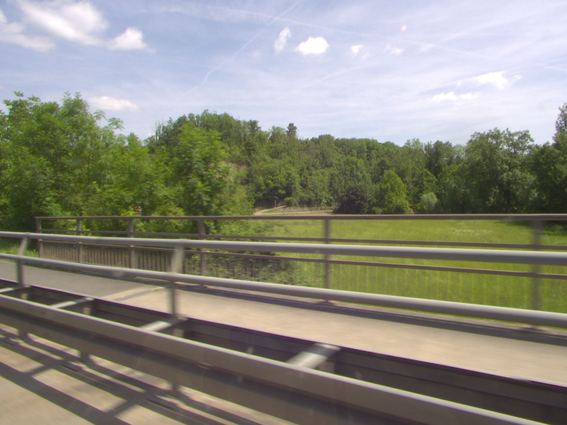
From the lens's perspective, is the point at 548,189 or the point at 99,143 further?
the point at 548,189

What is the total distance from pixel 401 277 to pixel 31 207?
2077 centimetres

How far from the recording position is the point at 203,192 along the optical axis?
11.3 metres

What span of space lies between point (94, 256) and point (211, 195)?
14.4 feet

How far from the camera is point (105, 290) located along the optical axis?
22.1 ft

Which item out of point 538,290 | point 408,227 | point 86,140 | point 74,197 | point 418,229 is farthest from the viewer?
point 408,227

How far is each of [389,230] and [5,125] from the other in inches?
1899

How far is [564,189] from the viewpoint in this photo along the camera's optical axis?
56.5 meters

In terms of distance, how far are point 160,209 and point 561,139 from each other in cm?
7443

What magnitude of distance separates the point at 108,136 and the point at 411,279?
62.7ft

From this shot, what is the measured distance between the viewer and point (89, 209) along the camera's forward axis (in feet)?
45.2

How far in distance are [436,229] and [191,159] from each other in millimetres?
53047

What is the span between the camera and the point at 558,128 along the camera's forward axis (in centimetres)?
7089

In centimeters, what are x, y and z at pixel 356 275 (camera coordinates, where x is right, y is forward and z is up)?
(506, 2543, -419)

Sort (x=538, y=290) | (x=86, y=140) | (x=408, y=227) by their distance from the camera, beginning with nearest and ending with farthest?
(x=86, y=140) → (x=538, y=290) → (x=408, y=227)

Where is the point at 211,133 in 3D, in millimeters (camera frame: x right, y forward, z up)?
(-2291, 12053, 2426)

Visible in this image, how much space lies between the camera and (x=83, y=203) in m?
14.0

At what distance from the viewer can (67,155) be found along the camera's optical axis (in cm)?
1462

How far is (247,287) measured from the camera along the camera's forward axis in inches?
389

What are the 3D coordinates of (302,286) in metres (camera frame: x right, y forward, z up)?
(0.55, 10.32, -1.99)

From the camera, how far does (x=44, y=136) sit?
46.0 feet
